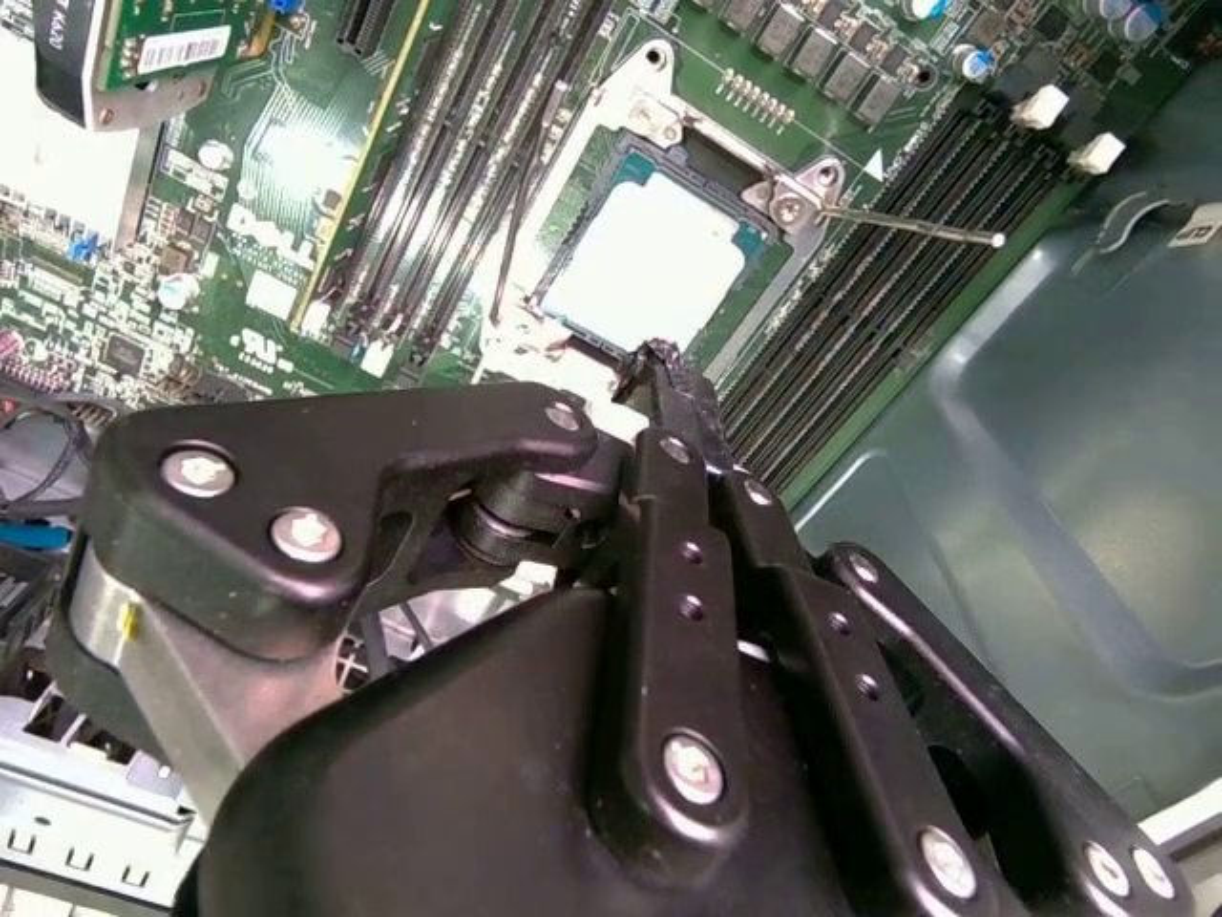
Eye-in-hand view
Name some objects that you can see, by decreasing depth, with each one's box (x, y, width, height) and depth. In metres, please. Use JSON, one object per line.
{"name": "black memory slot", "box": [726, 103, 336, 384], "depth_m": 0.226}
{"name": "green circuit board", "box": [0, 0, 1188, 405], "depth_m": 0.220}
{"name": "black memory slot", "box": [412, 0, 203, 365], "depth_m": 0.219}
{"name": "black memory slot", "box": [344, 4, 145, 332], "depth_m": 0.210}
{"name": "green expansion card", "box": [0, 0, 1216, 501], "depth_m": 0.209}
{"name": "black memory slot", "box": [391, 4, 178, 307], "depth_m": 0.202}
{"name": "white plastic connector", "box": [1069, 132, 58, 44], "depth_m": 0.187}
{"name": "blue silver capacitor", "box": [951, 44, 44, 40], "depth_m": 0.186}
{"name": "white plastic connector", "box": [1012, 84, 57, 46], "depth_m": 0.180}

